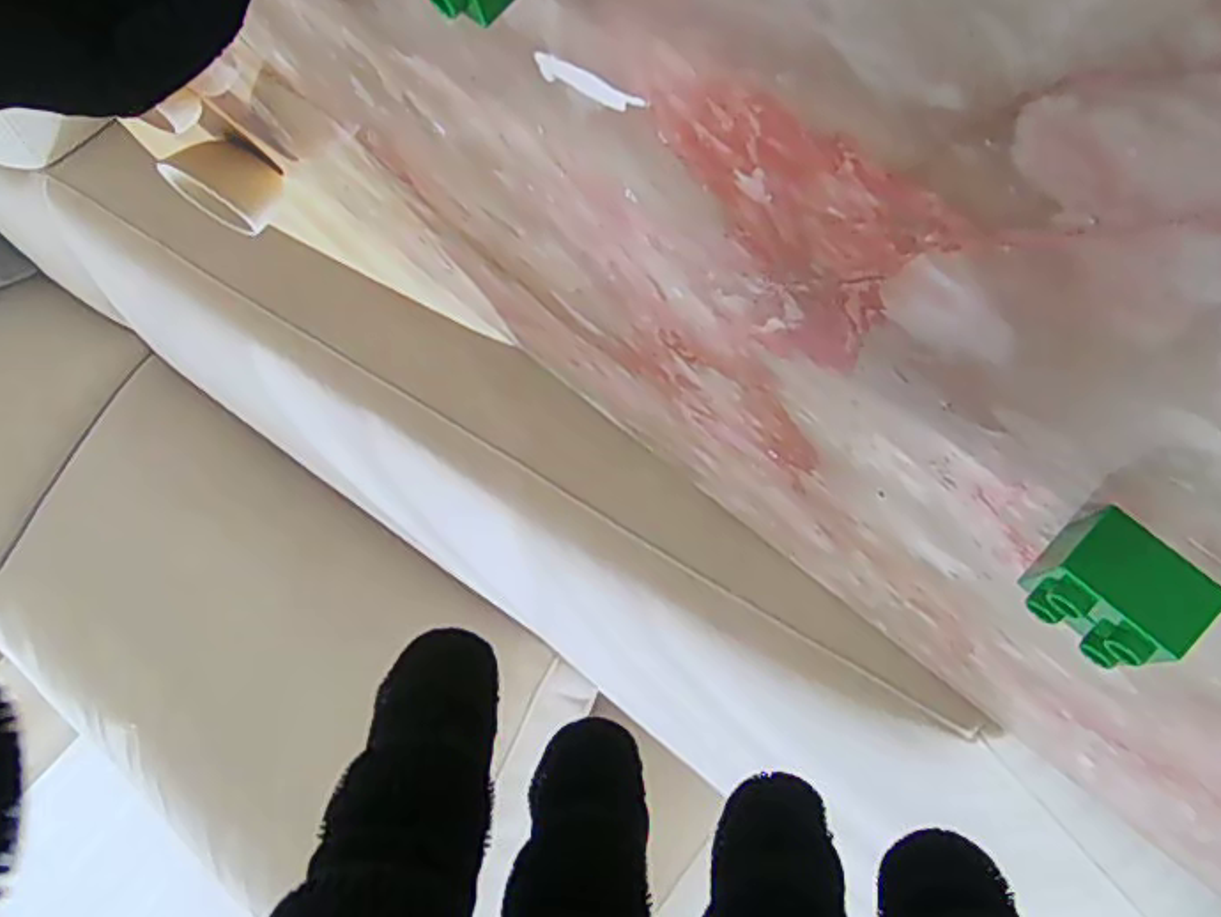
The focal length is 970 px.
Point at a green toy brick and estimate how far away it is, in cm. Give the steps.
Location: (1113, 586)
Edge pixels: (1081, 643), (1163, 544)
Span in pixels = sqrt((1163 - 1081)^2 + (643 - 544)^2) = 129 px
Real span: about 3.1 cm
Distance from the camera = focal length * real span / span in pixels = 970 * 3.1 / 129 = 23.3 cm
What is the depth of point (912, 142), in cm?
17.0
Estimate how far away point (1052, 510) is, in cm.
24.5
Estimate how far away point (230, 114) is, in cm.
62.7
